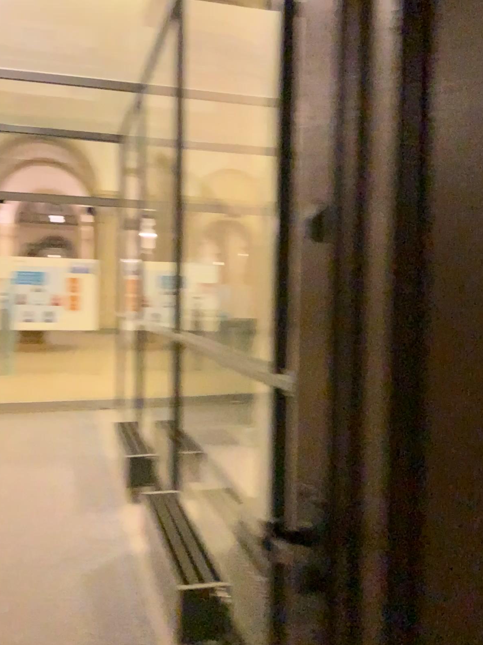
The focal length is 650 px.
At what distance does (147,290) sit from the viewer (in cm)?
405

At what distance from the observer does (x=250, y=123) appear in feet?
10.9

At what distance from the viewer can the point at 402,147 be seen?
2.32ft

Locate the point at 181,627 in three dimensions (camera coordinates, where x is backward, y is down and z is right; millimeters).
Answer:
(-2557, 1189, -236)

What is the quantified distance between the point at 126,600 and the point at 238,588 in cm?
58

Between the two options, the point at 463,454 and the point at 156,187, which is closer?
the point at 463,454

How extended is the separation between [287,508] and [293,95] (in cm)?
62

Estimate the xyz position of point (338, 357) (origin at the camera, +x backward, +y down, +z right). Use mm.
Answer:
(-853, 46, 128)

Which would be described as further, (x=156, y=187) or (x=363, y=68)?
(x=156, y=187)

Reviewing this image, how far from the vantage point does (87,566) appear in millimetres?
3230

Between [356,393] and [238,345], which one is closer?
[356,393]

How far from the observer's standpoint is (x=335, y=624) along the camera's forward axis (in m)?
0.88

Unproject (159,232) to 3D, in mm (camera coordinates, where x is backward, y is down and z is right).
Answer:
(-3935, -546, -497)

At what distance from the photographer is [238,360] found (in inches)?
92.7

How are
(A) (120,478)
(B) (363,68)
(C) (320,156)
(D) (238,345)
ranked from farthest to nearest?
(A) (120,478), (D) (238,345), (C) (320,156), (B) (363,68)

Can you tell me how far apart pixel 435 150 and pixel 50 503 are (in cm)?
396

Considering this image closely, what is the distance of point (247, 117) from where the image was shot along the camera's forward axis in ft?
11.0

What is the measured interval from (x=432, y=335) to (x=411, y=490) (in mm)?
168

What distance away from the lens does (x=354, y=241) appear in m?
0.80

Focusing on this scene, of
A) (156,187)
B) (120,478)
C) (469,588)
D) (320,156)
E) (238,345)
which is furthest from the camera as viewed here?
(120,478)

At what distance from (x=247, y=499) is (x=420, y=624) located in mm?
2575

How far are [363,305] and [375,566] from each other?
1.01 feet

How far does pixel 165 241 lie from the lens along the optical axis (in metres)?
3.88
